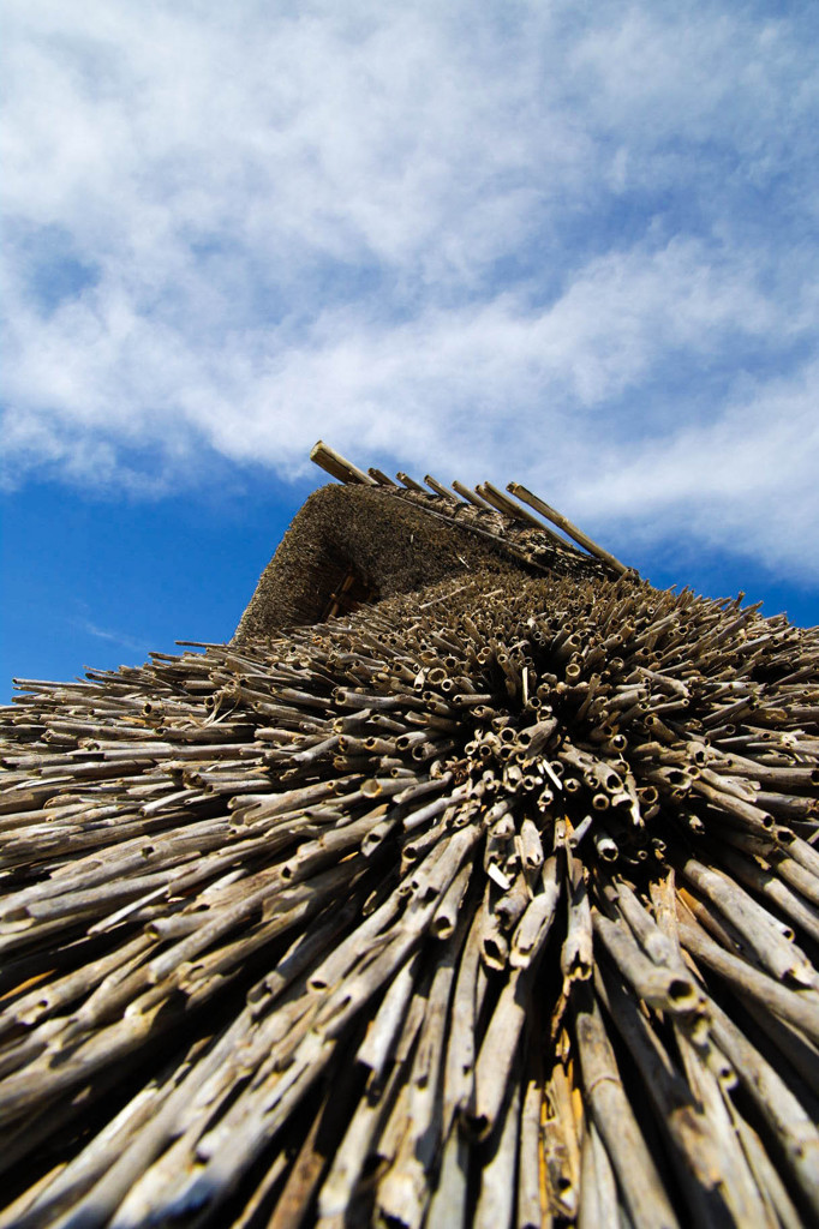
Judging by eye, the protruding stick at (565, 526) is 4.23 metres from the camera.
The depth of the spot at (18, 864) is 1.77 metres.
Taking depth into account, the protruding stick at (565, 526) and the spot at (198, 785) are 2.99 metres apart.
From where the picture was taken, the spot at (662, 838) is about 1.77 metres away.
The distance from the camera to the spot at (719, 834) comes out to 1.72 metres.
